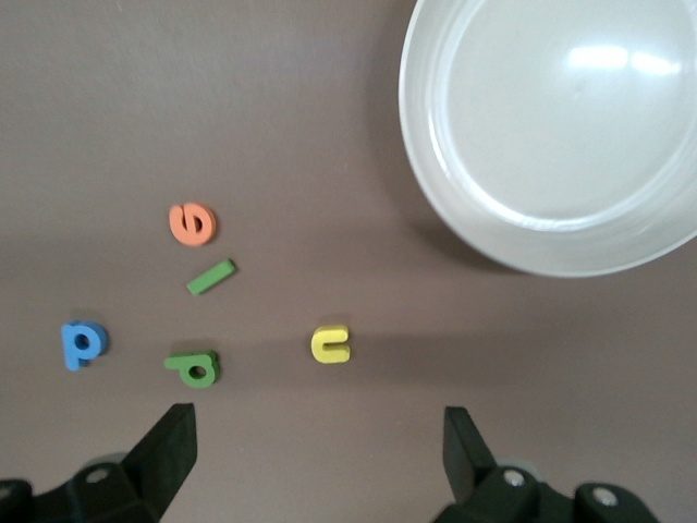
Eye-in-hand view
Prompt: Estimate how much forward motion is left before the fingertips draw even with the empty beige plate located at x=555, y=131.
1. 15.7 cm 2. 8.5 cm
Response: 2. 8.5 cm

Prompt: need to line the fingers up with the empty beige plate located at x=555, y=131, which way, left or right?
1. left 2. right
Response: 2. right

